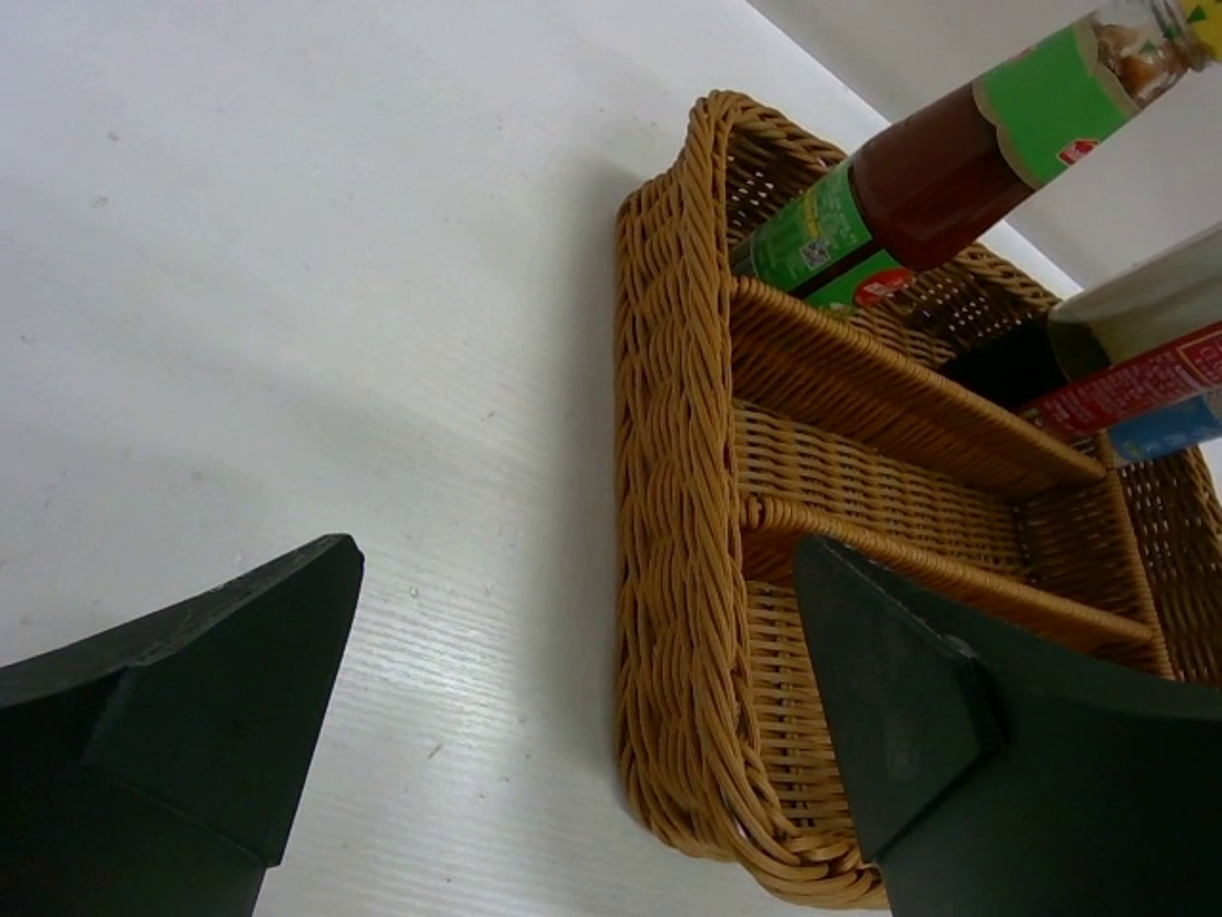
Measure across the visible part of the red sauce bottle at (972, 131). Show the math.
Physical size ≈ 4.3 cm
Endpoints: (945, 95), (1023, 199)
Apparent size = √((1023 − 945)² + (199 − 95)²) = 130 px
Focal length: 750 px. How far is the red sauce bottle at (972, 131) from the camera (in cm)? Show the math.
Distance = focal length × physical size / apparent size = 750 × 4.3 / 130 = 24.8 cm
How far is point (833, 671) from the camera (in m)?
0.126
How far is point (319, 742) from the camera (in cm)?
19.6
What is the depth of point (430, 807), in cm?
20.5
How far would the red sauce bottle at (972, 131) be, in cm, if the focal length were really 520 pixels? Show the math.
Distance = focal length × physical size / apparent size = 520 × 4.3 / 130 = 17.2 cm
